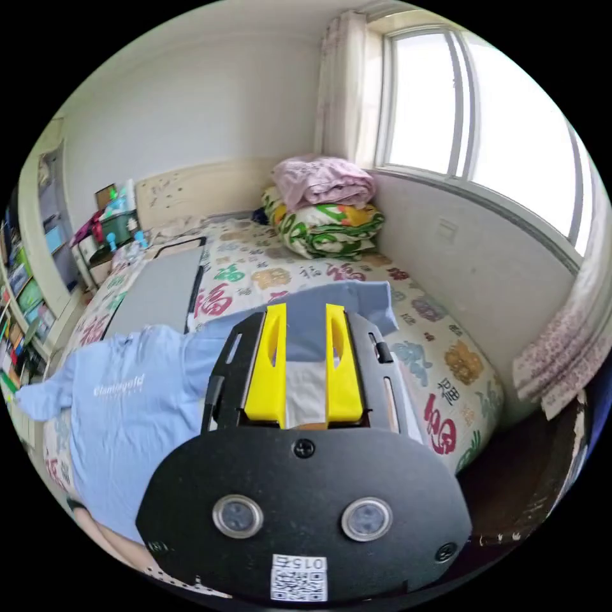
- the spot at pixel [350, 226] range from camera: 1314 mm
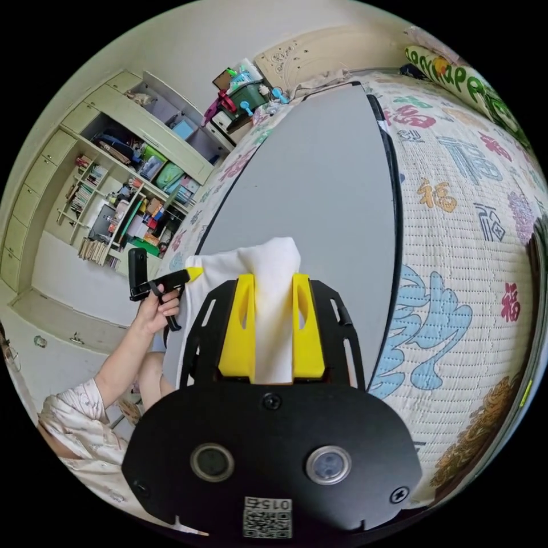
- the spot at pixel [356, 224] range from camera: 245 mm
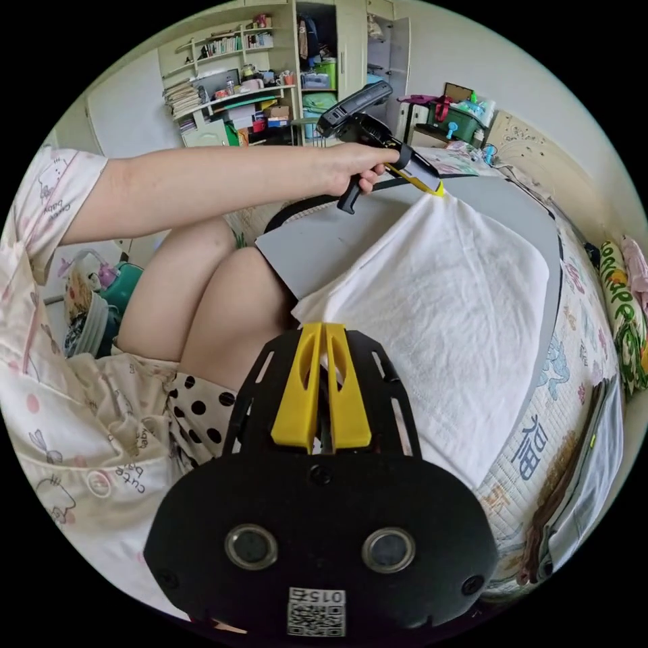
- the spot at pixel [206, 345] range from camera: 234 mm
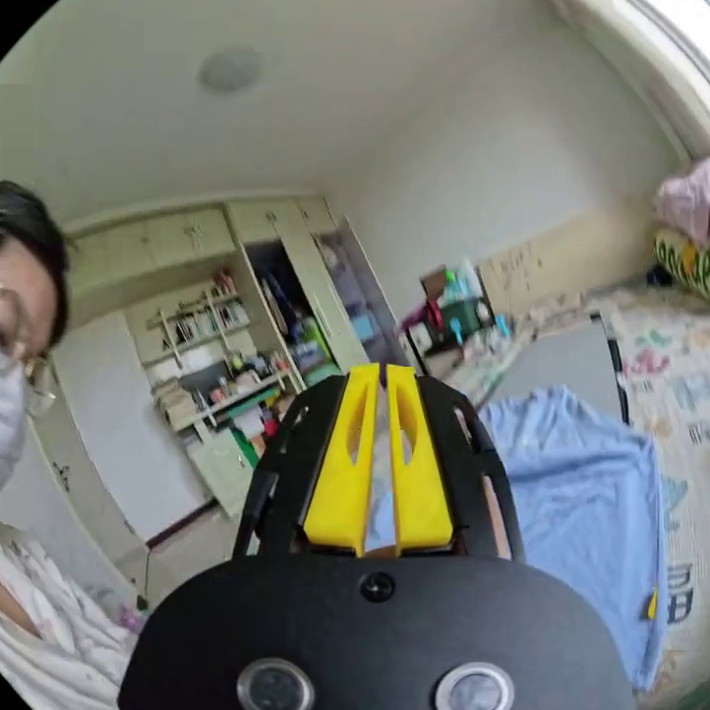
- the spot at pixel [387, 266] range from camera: 3758 mm
